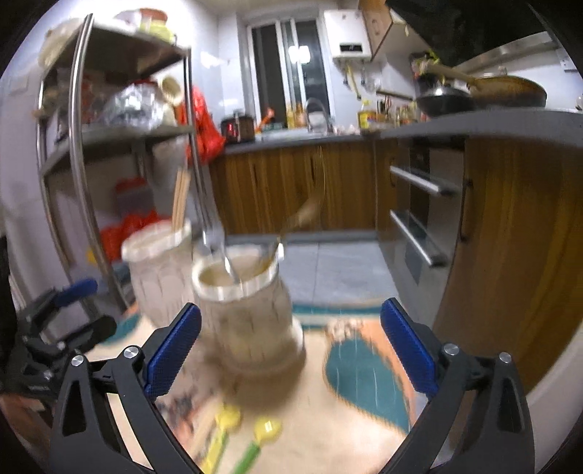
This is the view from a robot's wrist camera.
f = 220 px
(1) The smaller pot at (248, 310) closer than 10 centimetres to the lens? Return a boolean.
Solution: false
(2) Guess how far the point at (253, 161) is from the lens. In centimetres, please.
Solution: around 149.7 centimetres
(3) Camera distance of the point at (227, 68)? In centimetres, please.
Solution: around 156.4 centimetres
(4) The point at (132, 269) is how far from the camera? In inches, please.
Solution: around 6.8 inches
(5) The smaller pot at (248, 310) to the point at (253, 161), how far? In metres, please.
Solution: around 1.483 metres
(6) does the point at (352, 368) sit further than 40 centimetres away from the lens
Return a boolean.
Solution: false
